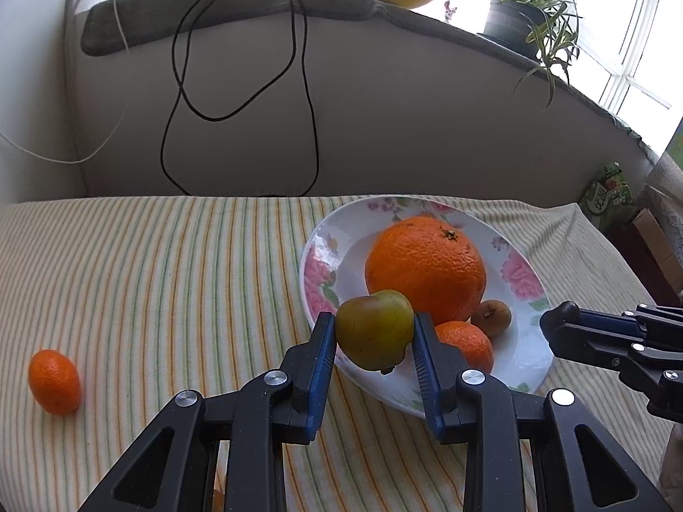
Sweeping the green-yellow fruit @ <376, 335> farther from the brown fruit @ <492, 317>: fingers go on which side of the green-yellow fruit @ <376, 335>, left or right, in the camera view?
right

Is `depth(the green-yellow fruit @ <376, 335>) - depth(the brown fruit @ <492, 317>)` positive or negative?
negative

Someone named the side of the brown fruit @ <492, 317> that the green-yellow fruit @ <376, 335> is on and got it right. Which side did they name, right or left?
left

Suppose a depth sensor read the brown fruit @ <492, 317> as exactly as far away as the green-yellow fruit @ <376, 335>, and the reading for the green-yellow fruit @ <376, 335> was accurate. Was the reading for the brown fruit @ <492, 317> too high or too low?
too low

